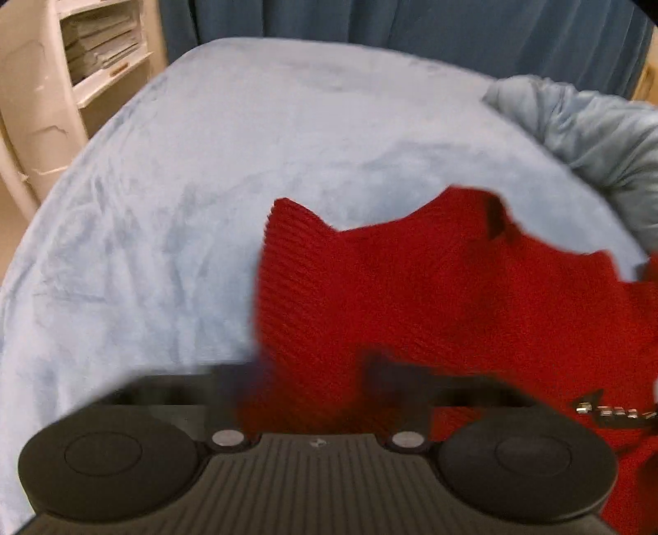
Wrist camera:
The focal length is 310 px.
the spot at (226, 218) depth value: 10.4 inches
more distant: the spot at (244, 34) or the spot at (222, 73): the spot at (244, 34)
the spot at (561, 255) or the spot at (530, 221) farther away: the spot at (530, 221)
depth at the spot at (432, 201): 9.9 inches
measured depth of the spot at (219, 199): 10.9 inches
